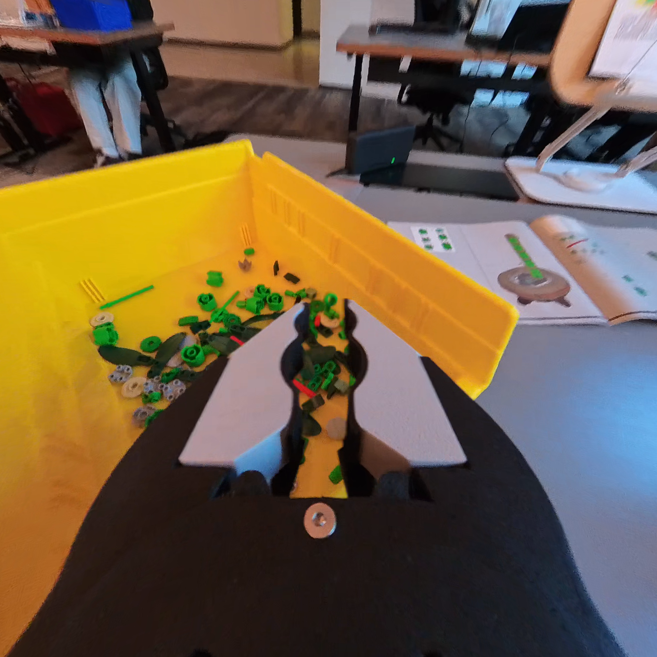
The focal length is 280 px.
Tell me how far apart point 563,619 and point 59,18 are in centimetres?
241.1

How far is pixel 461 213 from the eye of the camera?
399mm

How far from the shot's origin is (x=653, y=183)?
0.49m

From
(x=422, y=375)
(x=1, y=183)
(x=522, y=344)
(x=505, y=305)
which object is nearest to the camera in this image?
(x=422, y=375)

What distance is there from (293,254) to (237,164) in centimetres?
10.0

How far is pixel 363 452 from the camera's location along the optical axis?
71mm

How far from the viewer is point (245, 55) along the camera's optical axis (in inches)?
191.57

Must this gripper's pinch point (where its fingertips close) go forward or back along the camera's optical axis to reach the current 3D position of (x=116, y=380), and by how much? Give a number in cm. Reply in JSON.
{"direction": "forward", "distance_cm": 5.7}

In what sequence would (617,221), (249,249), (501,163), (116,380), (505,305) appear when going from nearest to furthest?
(505,305) → (116,380) → (249,249) → (617,221) → (501,163)

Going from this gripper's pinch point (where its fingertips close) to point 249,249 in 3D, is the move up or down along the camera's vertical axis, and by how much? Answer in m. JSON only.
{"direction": "up", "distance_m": 0.074}

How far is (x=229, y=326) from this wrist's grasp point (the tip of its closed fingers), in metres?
0.12

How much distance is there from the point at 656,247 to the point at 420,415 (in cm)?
51.1

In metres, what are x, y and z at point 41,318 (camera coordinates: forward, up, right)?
(0.168, 0.006, -0.175)

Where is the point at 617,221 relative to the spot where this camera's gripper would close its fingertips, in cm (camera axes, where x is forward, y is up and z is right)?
(24.9, 14.2, 42.1)

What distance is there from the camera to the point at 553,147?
1.470 feet

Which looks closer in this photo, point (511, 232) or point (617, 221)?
point (511, 232)

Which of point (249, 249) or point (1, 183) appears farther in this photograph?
point (1, 183)

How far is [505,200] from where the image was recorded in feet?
1.45

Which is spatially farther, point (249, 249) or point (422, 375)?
point (249, 249)

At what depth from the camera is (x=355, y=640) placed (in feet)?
0.12

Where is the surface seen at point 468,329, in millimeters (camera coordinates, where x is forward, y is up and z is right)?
(161, 0, 82)

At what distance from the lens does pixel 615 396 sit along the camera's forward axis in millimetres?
225

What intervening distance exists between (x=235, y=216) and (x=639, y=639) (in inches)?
16.23

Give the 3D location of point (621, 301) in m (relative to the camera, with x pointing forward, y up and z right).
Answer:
(0.275, 0.027, 0.292)

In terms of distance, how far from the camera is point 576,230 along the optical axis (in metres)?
0.35

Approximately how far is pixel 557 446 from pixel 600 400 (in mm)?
65

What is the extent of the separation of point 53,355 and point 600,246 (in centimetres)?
52.8
